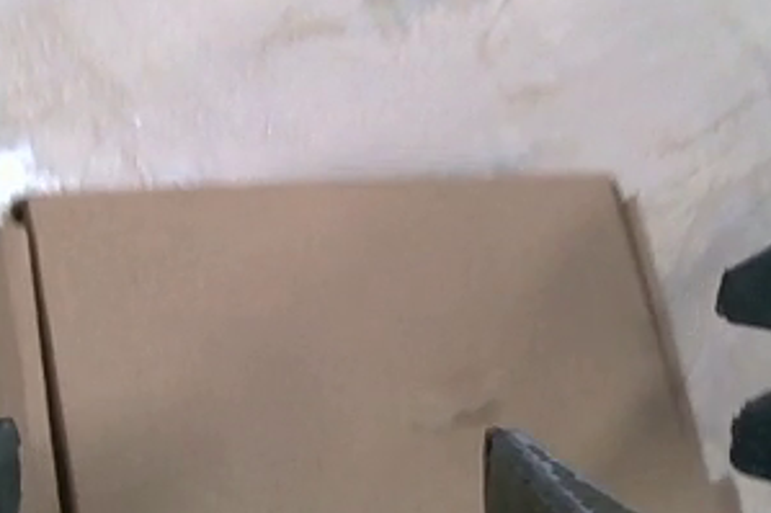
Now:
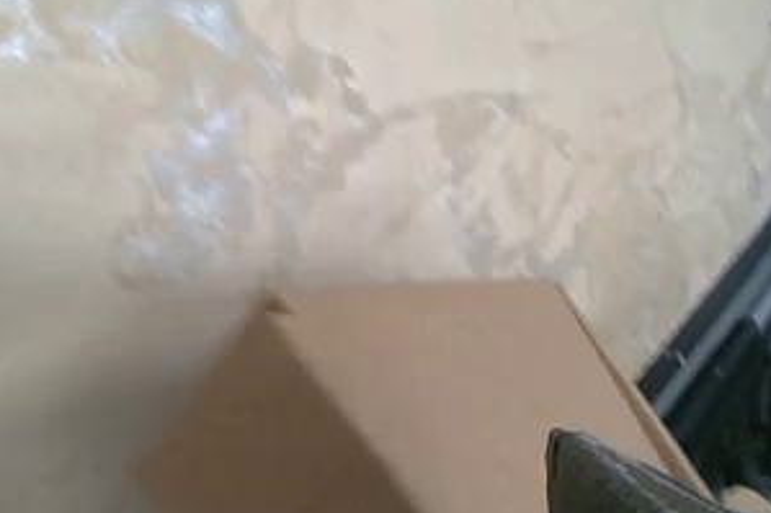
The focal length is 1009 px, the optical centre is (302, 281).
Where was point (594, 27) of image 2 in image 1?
[617, 50]
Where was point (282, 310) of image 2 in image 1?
moved
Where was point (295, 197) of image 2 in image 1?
hidden
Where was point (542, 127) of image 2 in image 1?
hidden
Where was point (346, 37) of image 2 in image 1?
[215, 148]
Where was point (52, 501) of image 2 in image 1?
out of view
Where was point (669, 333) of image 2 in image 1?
out of view
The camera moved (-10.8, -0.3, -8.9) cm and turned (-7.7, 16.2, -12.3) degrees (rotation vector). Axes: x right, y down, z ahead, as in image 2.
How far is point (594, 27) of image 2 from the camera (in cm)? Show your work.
In image 1: (617, 50)
Lens distortion: small
Without the rotation = (617, 50) rotated by (7.7, -16.2, 12.3) degrees = (384, -39)
Parallax in x = 384 - 594 = -210 px
Pixels from centre = 384 - 302 = 82 px
Depth = (focal length * move right - pixels from centre * move ahead) / parallax = (1009 * (-10.8) - 82 * (-8.9)) / (-210) = (-10897.2 - (-729.8)) / (-210) = -10167.4 / (-210) = 48.4 cm
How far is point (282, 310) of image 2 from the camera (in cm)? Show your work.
In image 1: it moved, so can't triangulate
Depth: about 18.8 cm
